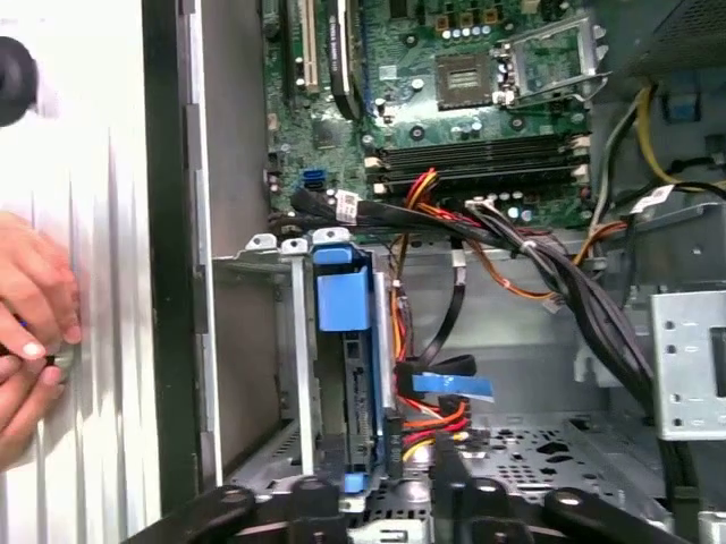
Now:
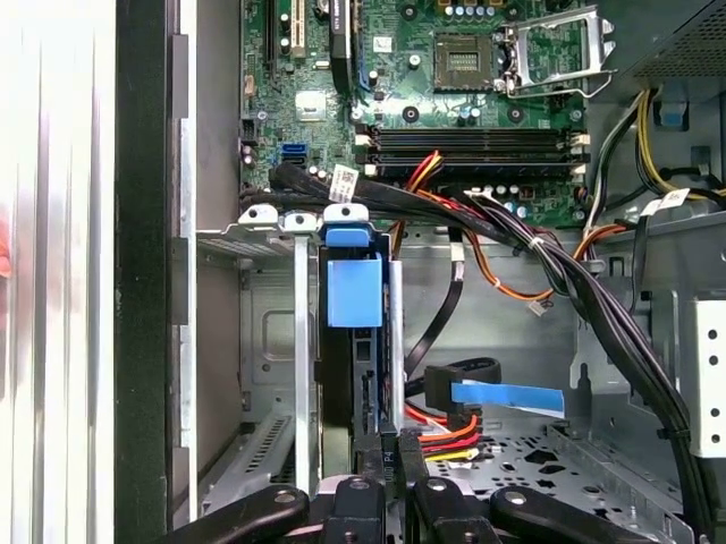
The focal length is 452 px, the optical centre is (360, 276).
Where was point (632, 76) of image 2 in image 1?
[628, 76]
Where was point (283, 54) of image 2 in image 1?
[300, 92]
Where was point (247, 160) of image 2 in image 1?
[274, 188]
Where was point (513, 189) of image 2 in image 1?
[516, 195]
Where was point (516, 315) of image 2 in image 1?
[533, 314]
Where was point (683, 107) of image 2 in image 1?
[693, 97]
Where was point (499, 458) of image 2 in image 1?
[511, 449]
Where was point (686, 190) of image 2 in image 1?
[670, 187]
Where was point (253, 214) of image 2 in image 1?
[257, 242]
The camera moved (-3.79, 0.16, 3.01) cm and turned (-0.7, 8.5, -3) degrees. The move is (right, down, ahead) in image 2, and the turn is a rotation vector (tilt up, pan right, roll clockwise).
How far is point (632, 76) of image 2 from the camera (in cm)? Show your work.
Match in image 1: (628, 76)
Lens distortion: small
Without the rotation = (628, 76) rotated by (0.7, -8.5, 3) degrees = (554, 96)
Shift in x = 554 - 632 = -78 px
Pixels from centre = 554 - 360 = 194 px
Depth = (focal length * move right - pixels from centre * move ahead) / shift = (452 * (-3.79) - 194 * 3.01) / (-78) = (-1713.08 - 583.94) / (-78) = -2297.02 / (-78) = 29.4 cm
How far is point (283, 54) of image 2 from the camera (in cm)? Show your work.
Match in image 1: (300, 92)
Lens distortion: small
Without the rotation = (300, 92) rotated by (0.7, -8.5, 3) degrees = (240, 75)
Shift in x = 240 - 283 = -43 px
Pixels from centre = 240 - 360 = -120 px
Depth = (focal length * move right - pixels from centre * move ahead) / shift = (452 * (-3.79) - (-120) * 3.01) / (-43) = (-1713.08 - (-361.2)) / (-43) = -1351.88 / (-43) = 31.4 cm
